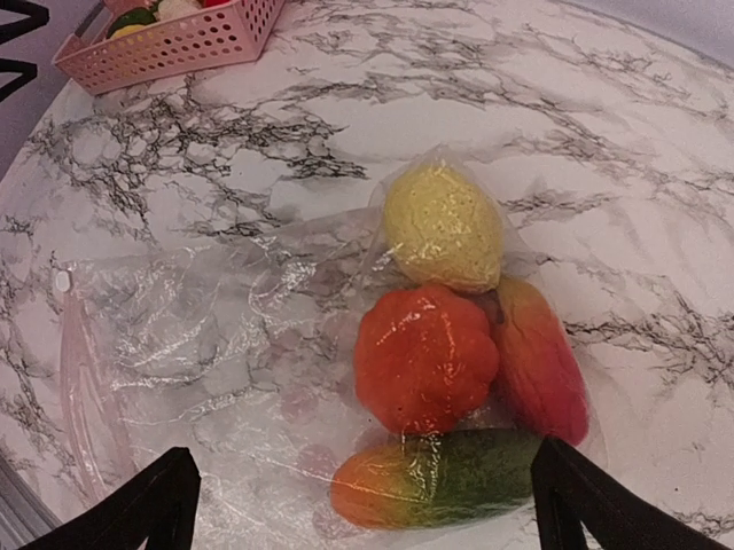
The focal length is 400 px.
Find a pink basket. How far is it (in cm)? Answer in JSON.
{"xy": [223, 34], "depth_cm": 33.4}
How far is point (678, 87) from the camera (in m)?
0.290
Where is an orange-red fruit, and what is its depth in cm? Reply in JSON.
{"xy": [539, 383], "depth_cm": 18.3}
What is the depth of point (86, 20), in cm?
37.9
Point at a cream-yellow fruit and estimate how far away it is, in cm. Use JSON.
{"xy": [442, 224], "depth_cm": 20.3}
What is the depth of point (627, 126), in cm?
28.2
